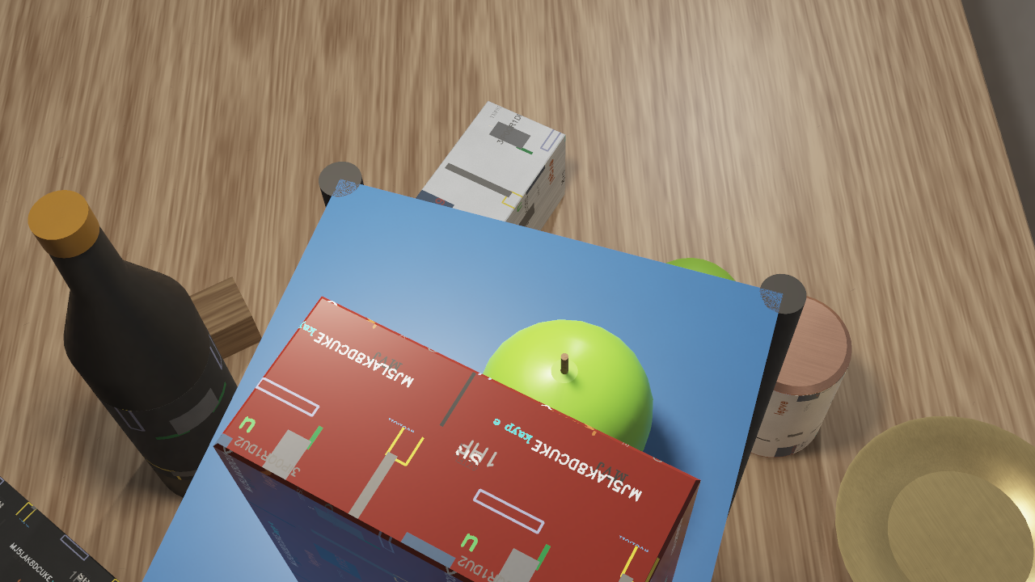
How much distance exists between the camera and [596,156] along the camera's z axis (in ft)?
3.206

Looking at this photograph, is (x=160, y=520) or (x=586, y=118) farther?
(x=586, y=118)

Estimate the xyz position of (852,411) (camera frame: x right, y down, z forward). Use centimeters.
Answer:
(24.1, 8.7, 85.6)

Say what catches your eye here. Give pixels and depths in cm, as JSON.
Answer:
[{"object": "bottle", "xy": [136, 342], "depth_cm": 66.2}]

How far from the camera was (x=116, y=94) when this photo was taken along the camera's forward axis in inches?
40.33

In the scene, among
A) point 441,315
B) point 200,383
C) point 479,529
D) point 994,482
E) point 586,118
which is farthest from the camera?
point 586,118

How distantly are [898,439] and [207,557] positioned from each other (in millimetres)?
558

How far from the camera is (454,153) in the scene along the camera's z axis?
88.5 cm

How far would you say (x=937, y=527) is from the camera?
2.646 ft

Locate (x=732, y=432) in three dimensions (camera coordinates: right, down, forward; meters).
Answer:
(0.078, 0.051, 0.434)

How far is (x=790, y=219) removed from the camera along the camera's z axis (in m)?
0.941

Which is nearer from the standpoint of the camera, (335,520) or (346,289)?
(335,520)

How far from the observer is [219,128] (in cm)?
100.3

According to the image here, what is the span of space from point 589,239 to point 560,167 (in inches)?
2.46

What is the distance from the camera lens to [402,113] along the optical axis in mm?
1005

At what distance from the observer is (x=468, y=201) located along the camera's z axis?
2.828 ft

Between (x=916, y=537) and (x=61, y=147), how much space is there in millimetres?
737

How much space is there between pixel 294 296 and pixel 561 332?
125 mm
